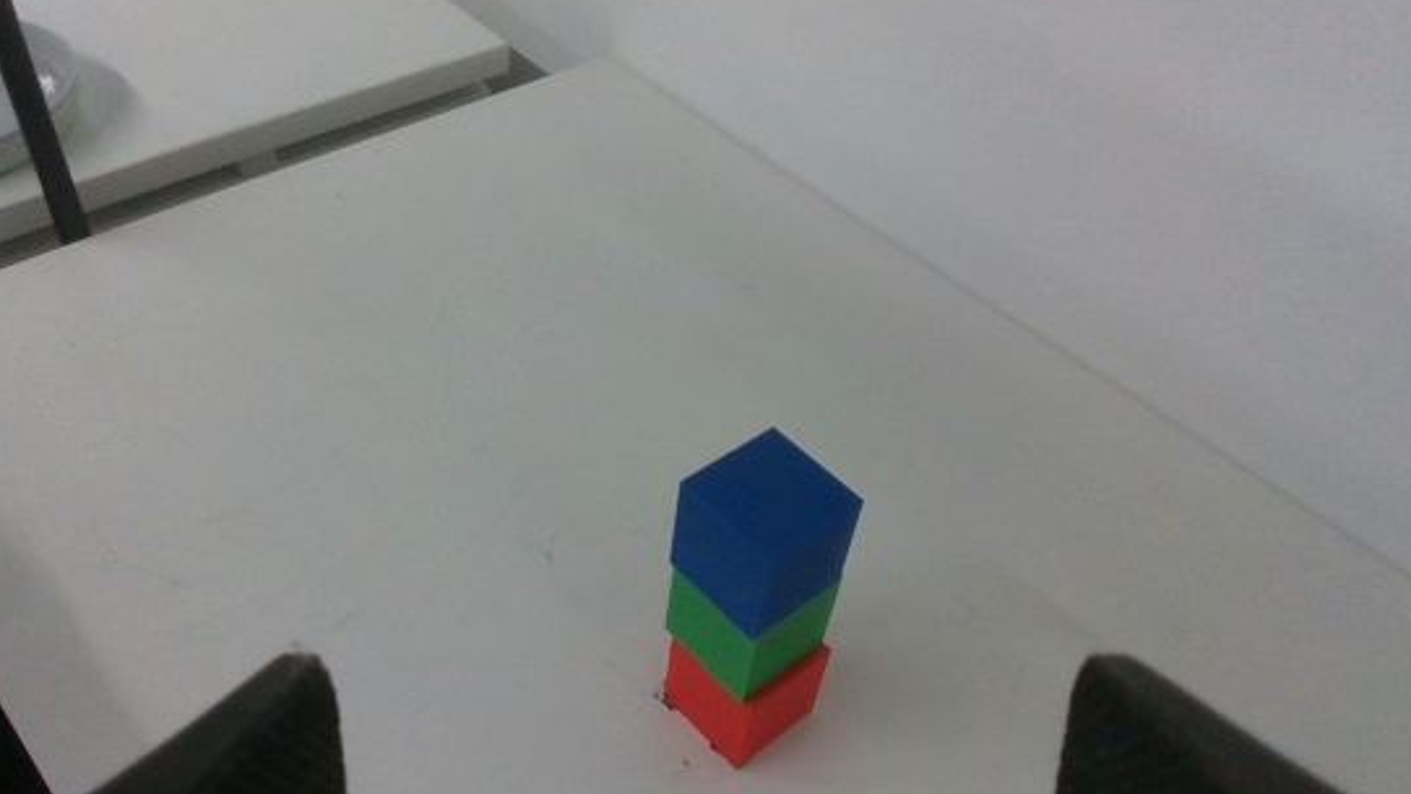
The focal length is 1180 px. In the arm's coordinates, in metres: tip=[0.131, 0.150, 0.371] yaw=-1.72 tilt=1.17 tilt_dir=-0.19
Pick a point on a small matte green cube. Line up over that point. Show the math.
Small matte green cube: pixel (745, 662)
Spot straight below the gripper: below the image
Offset right in the image ≈ 0.062 m
Offset up in the image ≈ 0.215 m
Image right, in the arm's axes = (cos(yaw), sin(yaw)) = (cos(-1.72), sin(-1.72)) = (-0.149, -0.989)
Image up, in the arm's axes = (-sin(yaw), cos(yaw)) = (0.989, -0.149)
Move = offset right * image right + offset up * image up = 0.062 * (-0.149, -0.989) + 0.215 * (0.989, -0.149) = (0.203, -0.093) m
Goal = tip + move = (0.131, 0.150) + (0.203, -0.093) = (0.334, 0.057) m
Distance to move = sqrt(0.203^2 + (-0.093)^2) = 0.223 m
Already lined up (within 0.02 m)? 0.223 >= 0.02, so no
